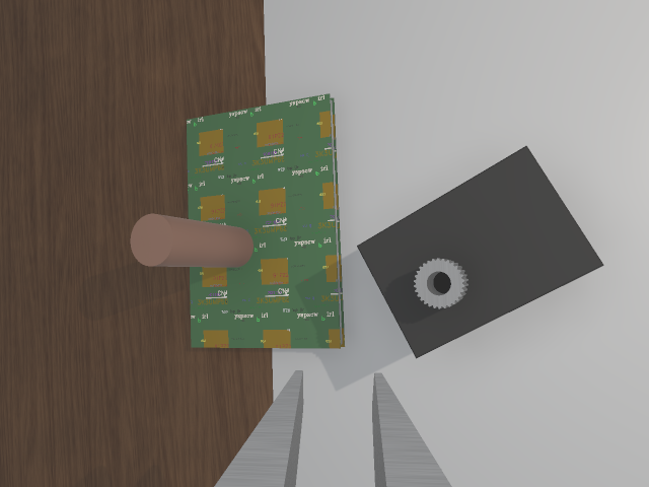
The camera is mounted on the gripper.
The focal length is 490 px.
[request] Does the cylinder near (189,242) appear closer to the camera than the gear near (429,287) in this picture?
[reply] no
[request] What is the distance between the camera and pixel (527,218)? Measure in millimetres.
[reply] 232mm
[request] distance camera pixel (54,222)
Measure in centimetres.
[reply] 44.6cm
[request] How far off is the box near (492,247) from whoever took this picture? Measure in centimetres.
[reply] 23.8cm
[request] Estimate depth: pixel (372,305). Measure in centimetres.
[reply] 33.2cm
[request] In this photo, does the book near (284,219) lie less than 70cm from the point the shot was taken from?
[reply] yes
